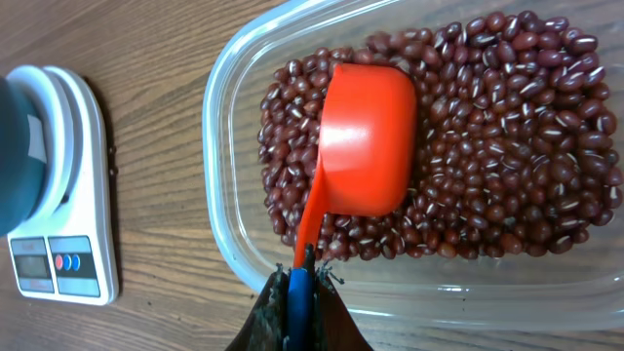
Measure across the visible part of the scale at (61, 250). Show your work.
Real span ~ 21.5 cm
Edge pixels: (46, 66), (66, 302)
Span in pixels = sqrt((66 - 46)**2 + (302 - 66)**2) = 237 px
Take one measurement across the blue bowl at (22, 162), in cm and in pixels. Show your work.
Real span ~ 10.5 cm
Edge pixels: (22, 93), (22, 221)
Span in pixels = 221 - 93 = 128 px
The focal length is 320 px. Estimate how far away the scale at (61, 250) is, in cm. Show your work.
Distance = focal length * real span / span in pixels = 320 * 21.5 / 237 = 29.0 cm
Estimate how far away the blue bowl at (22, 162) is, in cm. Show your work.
Distance = focal length * real span / span in pixels = 320 * 10.5 / 128 = 26.2 cm
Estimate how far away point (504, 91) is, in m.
0.115
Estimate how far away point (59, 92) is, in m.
0.264
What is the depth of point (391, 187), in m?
0.113
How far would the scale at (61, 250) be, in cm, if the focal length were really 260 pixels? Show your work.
Distance = focal length * real span / span in pixels = 260 * 21.5 / 237 = 23.6 cm
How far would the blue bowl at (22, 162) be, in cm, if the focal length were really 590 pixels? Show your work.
Distance = focal length * real span / span in pixels = 590 * 10.5 / 128 = 48.4 cm
